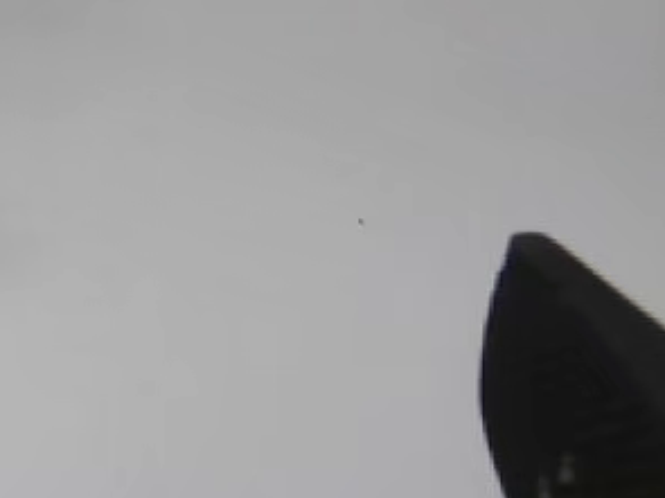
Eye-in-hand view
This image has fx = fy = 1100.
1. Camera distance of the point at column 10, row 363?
Roughly 349 millimetres
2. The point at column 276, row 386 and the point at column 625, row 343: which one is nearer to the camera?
The point at column 625, row 343
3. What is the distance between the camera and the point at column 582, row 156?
Roughly 418 millimetres
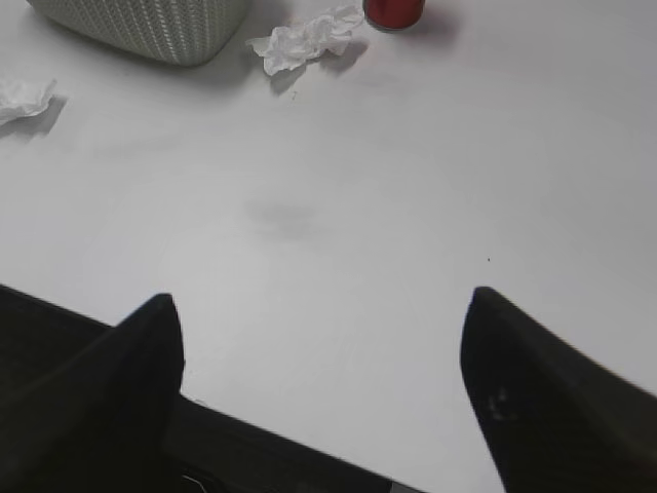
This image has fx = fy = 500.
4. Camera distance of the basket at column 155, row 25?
Roughly 372 millimetres
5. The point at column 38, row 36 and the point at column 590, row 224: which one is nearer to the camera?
The point at column 590, row 224
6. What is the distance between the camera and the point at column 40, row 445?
Roughly 65 millimetres
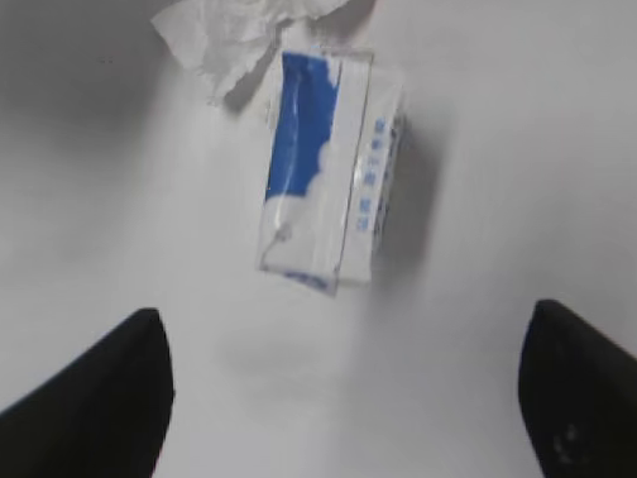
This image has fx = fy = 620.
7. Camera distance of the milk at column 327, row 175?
Roughly 177 millimetres
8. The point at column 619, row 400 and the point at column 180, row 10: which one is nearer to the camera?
The point at column 619, row 400
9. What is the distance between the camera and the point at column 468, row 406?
Roughly 282 millimetres
